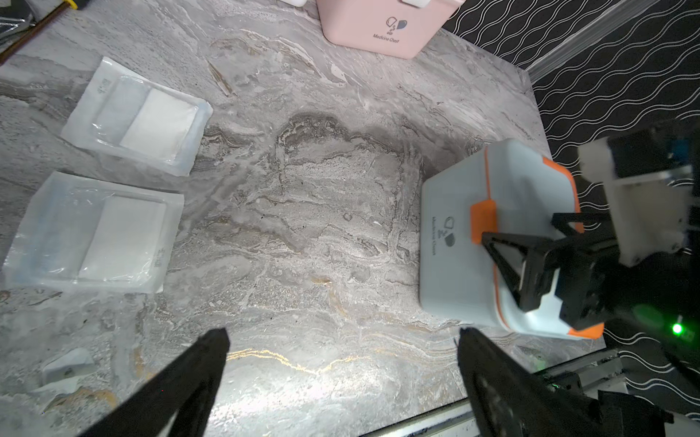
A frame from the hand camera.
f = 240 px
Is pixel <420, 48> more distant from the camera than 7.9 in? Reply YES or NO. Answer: YES
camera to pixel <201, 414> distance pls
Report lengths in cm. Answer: around 8.1 cm
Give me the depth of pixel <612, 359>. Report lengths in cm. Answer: around 54.4 cm
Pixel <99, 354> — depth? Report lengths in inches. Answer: around 8.4 in
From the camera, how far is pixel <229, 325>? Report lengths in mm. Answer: around 260 mm
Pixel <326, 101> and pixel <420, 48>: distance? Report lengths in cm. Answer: around 23.1 cm
